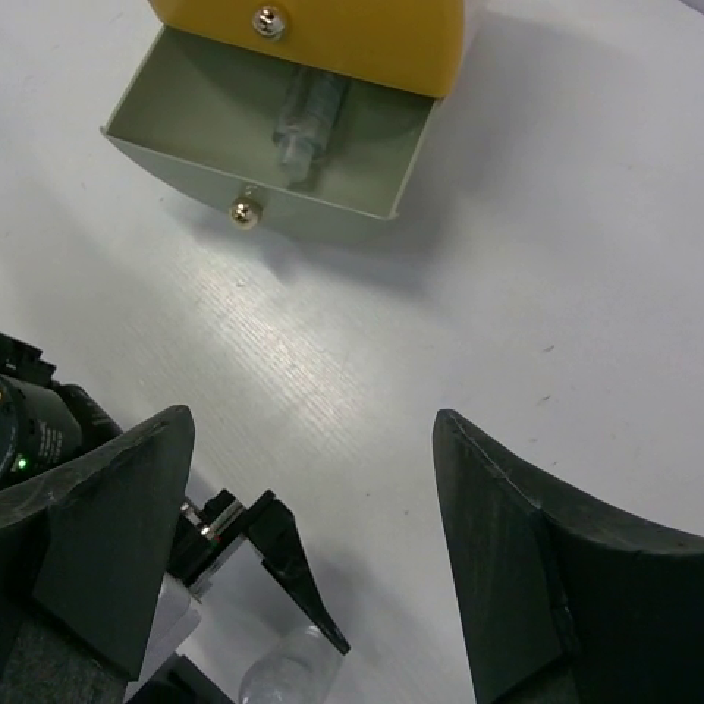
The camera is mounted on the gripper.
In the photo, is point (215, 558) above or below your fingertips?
below
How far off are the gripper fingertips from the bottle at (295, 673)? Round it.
20 cm
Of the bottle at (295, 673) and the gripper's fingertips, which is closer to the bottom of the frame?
the bottle at (295, 673)
